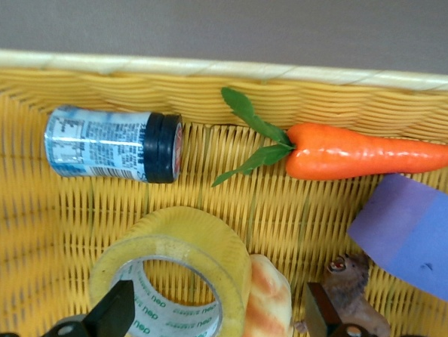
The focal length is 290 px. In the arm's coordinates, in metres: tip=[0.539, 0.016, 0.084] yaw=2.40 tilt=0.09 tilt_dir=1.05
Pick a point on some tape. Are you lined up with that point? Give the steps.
Tape: at (175, 283)
Going straight down, the gripper lands at: (223, 269)
Offset right in the picture ≈ -0.048 m
Offset up in the picture ≈ -0.051 m
Picture right, in the arm's axes = (cos(yaw), sin(yaw)) = (cos(2.40), sin(2.40)) = (-0.737, 0.675)
Picture up, in the arm's axes = (-sin(yaw), cos(yaw)) = (-0.675, -0.737)
Move = offset right × picture right + offset up × picture up = -0.048 × (-0.737, 0.675) + (-0.051) × (-0.675, -0.737) = (0.070, 0.005) m
Target = tip + move = (0.539, 0.016) + (0.070, 0.005) = (0.609, 0.021) m
Distance to move = √(0.070² + 0.005²) = 0.070 m
Lined up (within 0.02 m)? 0.070 ≥ 0.02, so no
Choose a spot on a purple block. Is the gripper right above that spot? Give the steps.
Purple block: at (416, 234)
Going straight down, the gripper lands at: (223, 269)
Offset right in the picture ≈ 0.124 m
Offset up in the picture ≈ 0.020 m
Picture right, in the arm's axes = (cos(yaw), sin(yaw)) = (cos(2.40), sin(2.40)) = (-0.737, 0.675)
Picture up, in the arm's axes = (-sin(yaw), cos(yaw)) = (-0.675, -0.737)
Move = offset right × picture right + offset up × picture up = 0.124 × (-0.737, 0.675) + 0.020 × (-0.675, -0.737) = (-0.105, 0.069) m
Target = tip + move = (0.539, 0.016) + (-0.105, 0.069) = (0.434, 0.085) m
Distance to move = √((-0.105)² + 0.069²) = 0.126 m
Lined up (within 0.02 m)? 0.126 ≥ 0.02, so no
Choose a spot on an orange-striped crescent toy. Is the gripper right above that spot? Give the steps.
Orange-striped crescent toy: at (262, 313)
Going straight down, the gripper lands at: (223, 269)
Offset right in the picture ≈ 0.029 m
Offset up in the picture ≈ -0.059 m
Picture right, in the arm's axes = (cos(yaw), sin(yaw)) = (cos(2.40), sin(2.40)) = (-0.737, 0.675)
Picture up, in the arm's axes = (-sin(yaw), cos(yaw)) = (-0.675, -0.737)
Move = offset right × picture right + offset up × picture up = 0.029 × (-0.737, 0.675) + (-0.059) × (-0.675, -0.737) = (0.018, 0.063) m
Target = tip + move = (0.539, 0.016) + (0.018, 0.063) = (0.557, 0.079) m
Distance to move = √(0.018² + 0.063²) = 0.066 m
Lined up (within 0.02 m)? 0.066 ≥ 0.02, so no
